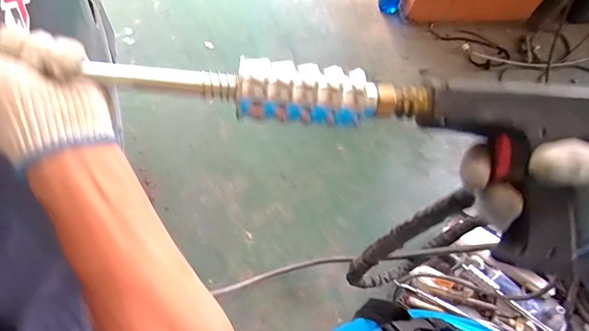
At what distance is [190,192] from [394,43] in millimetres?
1184

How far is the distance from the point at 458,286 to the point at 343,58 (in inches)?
44.35

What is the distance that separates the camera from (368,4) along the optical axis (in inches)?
79.68

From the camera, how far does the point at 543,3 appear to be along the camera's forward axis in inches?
72.00

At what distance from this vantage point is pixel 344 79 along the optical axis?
312 mm

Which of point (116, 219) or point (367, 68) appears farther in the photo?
point (367, 68)

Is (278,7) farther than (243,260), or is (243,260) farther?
(278,7)

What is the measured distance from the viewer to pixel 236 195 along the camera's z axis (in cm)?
159.1

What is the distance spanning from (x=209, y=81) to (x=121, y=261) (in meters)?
0.148

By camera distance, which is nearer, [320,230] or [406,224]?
[406,224]

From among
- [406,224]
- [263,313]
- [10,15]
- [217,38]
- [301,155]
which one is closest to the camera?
[10,15]

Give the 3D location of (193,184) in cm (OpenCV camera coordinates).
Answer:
(-39.5, 7.6, 156.3)

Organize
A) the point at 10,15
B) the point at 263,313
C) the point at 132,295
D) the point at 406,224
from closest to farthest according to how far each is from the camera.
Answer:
the point at 132,295, the point at 10,15, the point at 406,224, the point at 263,313

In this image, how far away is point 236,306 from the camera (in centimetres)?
140.7

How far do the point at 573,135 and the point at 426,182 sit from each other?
1.179m

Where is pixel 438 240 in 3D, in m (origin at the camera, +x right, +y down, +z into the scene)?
(0.389, 0.205, 1.129)

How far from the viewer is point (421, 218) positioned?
27.03 inches

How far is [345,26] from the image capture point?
2.022 m

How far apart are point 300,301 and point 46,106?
1277 mm

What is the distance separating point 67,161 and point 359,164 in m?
1.396

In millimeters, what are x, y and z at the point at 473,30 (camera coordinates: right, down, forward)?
(841, -637, 2006)

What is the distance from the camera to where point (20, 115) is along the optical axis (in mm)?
251

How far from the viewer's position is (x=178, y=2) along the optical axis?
5.906ft
